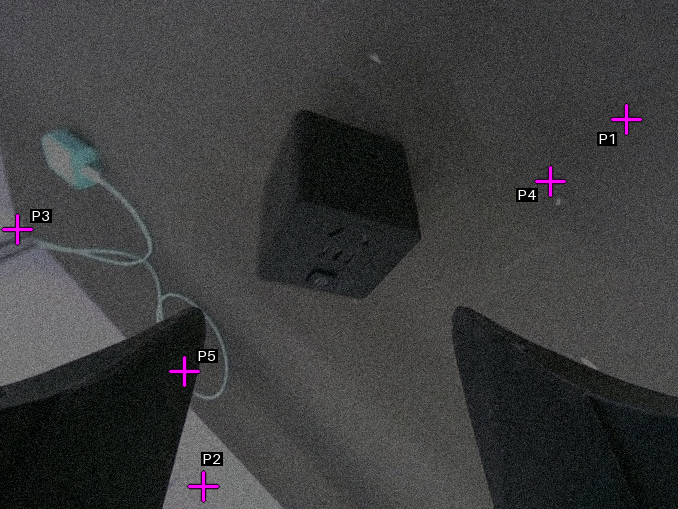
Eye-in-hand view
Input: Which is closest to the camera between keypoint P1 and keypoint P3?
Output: keypoint P1
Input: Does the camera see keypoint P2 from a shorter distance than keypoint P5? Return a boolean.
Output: false
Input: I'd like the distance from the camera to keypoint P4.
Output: 0.179 m
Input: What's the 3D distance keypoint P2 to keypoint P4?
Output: 0.676 m
